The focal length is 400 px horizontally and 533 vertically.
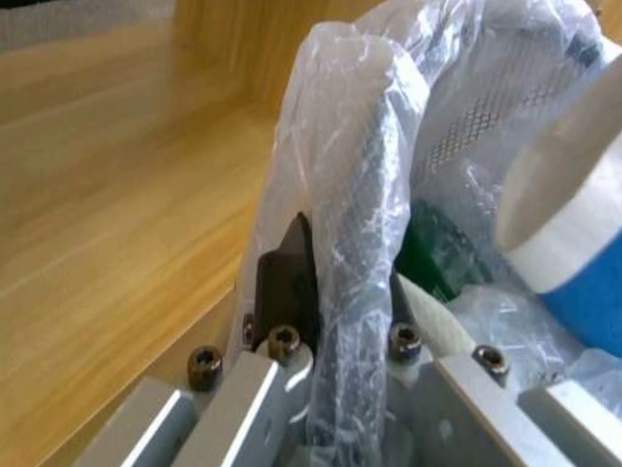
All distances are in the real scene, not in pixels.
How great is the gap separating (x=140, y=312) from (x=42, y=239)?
116 millimetres

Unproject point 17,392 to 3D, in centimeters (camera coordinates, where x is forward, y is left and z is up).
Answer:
(29.3, 23.4, -9.5)

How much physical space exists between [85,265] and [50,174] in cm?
10.9

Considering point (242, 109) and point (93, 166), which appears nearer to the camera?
point (93, 166)

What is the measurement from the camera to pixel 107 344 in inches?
13.38

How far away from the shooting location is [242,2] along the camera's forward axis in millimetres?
613

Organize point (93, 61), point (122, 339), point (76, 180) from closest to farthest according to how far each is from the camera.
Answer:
point (122, 339)
point (76, 180)
point (93, 61)

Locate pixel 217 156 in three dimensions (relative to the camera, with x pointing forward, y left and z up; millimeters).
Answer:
(536, 128, 79)

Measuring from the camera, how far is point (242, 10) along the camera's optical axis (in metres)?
0.615

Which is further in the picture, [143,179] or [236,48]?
[236,48]

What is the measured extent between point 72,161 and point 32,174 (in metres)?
0.044

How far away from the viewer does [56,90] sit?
49.6 centimetres

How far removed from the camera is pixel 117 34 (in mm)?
614

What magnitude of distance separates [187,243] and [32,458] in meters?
0.212

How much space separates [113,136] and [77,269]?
6.66 inches

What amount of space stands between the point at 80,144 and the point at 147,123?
0.092 m

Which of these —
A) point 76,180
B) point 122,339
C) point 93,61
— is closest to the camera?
point 122,339

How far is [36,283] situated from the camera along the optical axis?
1.135 feet

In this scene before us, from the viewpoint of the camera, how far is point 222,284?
421mm

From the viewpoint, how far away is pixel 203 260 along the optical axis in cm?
43.0

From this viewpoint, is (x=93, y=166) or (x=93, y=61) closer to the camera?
(x=93, y=166)

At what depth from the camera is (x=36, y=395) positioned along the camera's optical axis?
11.70 inches

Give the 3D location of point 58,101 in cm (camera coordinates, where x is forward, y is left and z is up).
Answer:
(48.6, 32.5, 12.7)
